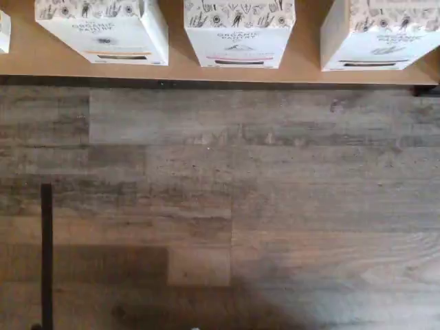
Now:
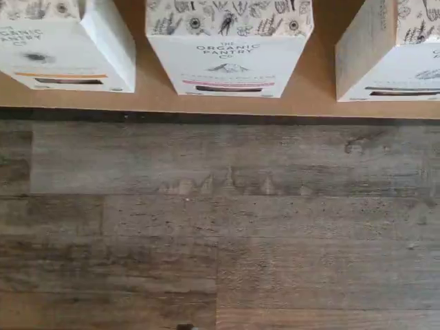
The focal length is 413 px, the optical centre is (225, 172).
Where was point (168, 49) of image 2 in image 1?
[198, 36]
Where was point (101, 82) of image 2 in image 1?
[146, 58]
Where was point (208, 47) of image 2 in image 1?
[225, 34]
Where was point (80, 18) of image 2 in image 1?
[140, 16]
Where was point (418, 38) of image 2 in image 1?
[364, 28]
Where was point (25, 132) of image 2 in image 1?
[83, 96]
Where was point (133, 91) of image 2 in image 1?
[167, 64]
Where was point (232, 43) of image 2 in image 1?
[241, 32]
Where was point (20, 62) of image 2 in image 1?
[92, 44]
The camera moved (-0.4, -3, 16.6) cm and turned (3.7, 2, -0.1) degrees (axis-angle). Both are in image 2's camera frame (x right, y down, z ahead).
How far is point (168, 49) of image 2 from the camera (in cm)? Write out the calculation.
Match in image 1: (198, 36)
Lens distortion: small
With the camera's turn undone = (198, 36) rotated by (-3.7, -2, 0.1) degrees = (184, 65)
Shift in x = 184 - 168 = 16 px
Pixels from centre = 184 - 225 = -41 px
Depth = (focal length × move right - pixels from centre × move ahead) / shift = (413 × (-0.4) - (-41) × 16.6) / 16 = (-165.2 - (-680.6)) / 16 = 515.4 / 16 = 32.2 cm
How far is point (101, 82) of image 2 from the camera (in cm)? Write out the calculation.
Match in image 1: (146, 58)
Lens distortion: small
With the camera's turn undone = (146, 58) rotated by (-3.7, -2, 0.1) degrees = (132, 85)
Shift in x = 132 - 101 = 31 px
Pixels from centre = 132 - 225 = -93 px
Depth = (focal length × move right - pixels from centre × move ahead) / shift = (413 × (-0.4) - (-93) × 16.6) / 31 = (-165.2 - (-1543.8)) / 31 = 1378.6 / 31 = 44.5 cm
